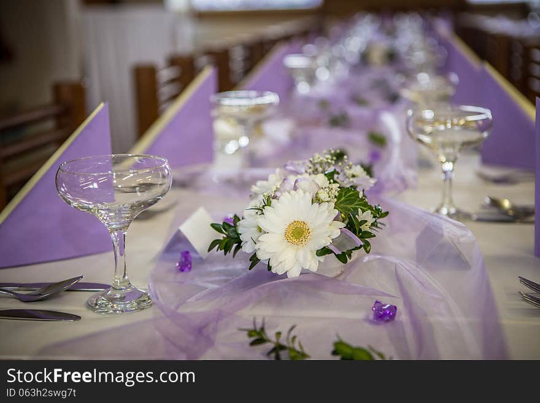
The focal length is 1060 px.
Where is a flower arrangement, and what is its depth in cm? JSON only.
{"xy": [305, 216], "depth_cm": 78.0}
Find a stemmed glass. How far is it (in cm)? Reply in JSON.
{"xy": [115, 210], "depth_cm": 80.0}
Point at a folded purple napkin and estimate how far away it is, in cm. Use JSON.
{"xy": [184, 126], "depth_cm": 132.2}
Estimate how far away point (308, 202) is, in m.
0.779
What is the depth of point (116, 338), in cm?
75.7
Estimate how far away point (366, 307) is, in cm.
79.1
